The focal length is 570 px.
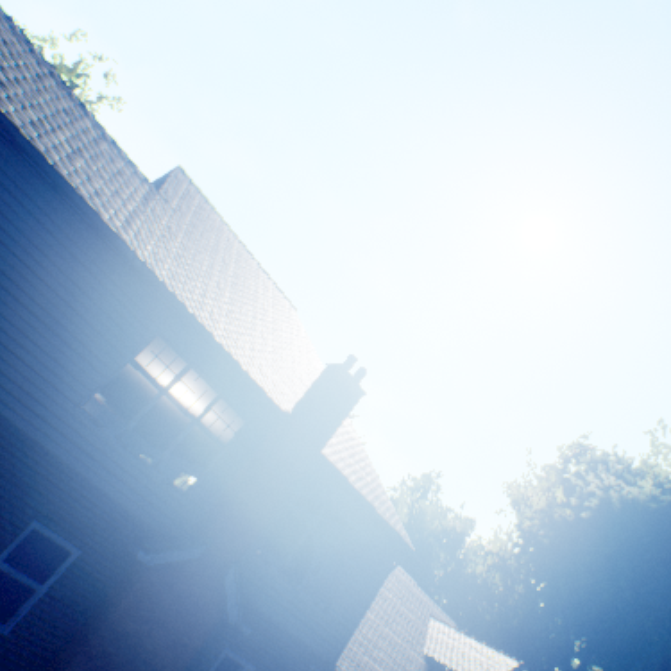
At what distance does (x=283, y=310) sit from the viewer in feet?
60.3

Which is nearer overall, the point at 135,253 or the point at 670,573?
the point at 135,253

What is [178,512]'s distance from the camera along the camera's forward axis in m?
12.3

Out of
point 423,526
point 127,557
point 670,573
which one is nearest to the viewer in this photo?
point 127,557

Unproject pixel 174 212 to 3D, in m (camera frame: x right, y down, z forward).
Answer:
(-3.78, -2.99, 14.72)

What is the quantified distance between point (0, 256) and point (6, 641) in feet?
21.2

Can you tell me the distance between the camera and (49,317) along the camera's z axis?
10890mm

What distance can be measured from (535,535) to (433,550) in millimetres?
20495

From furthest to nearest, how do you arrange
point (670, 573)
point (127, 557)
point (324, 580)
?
point (670, 573)
point (324, 580)
point (127, 557)

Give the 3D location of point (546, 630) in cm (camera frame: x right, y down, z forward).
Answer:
(1654, 2305, 4255)

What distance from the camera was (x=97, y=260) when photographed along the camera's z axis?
11319 millimetres

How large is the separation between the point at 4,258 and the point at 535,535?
155ft

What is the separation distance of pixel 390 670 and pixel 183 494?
9335 mm

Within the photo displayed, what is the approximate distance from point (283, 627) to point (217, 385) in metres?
6.01

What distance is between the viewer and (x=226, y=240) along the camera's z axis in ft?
56.6

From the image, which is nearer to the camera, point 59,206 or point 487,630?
point 59,206

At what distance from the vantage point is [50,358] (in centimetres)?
1092

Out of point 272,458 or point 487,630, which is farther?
point 487,630

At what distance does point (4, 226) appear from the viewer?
10496 mm

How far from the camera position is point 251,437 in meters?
13.2

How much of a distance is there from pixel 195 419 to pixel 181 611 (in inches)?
145

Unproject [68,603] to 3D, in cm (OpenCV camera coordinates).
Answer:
(-465, 482, 1115)

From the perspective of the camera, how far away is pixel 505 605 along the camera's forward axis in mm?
45799
